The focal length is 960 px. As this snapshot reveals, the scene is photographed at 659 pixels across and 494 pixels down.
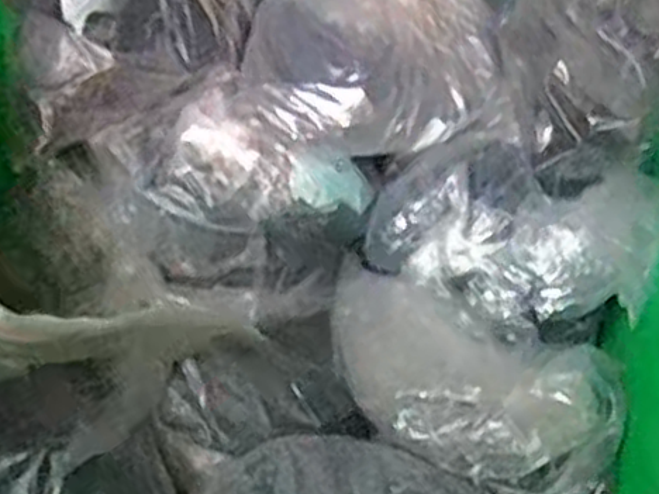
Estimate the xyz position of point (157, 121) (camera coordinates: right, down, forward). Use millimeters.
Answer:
(-103, -75, 589)

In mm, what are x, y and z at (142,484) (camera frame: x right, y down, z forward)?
(-90, 115, 469)

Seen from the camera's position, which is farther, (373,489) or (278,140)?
(278,140)

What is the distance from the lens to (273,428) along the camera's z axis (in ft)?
1.757

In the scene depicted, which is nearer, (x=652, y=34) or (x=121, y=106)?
(x=652, y=34)

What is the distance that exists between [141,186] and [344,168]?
0.401 feet

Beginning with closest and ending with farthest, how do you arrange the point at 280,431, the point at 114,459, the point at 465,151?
the point at 114,459 → the point at 280,431 → the point at 465,151

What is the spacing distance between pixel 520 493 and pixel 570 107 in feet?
0.691

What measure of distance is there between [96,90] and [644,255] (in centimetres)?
32.2

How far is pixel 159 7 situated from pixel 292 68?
8.2 centimetres

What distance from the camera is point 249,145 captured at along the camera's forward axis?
1.910 feet

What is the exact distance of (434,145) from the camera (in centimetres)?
60.1

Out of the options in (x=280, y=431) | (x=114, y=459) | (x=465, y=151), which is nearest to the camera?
(x=114, y=459)

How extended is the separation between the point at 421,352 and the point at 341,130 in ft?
0.449

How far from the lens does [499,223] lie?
566 mm

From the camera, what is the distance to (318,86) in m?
0.559

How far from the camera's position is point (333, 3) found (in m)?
0.574

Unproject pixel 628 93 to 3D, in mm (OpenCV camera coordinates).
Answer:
(160, -82, 508)

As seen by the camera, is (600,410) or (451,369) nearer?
(600,410)

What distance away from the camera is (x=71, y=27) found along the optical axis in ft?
1.796

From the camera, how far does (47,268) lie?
1.877 ft

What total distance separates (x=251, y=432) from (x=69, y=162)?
0.631 ft

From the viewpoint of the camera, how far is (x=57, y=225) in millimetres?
576
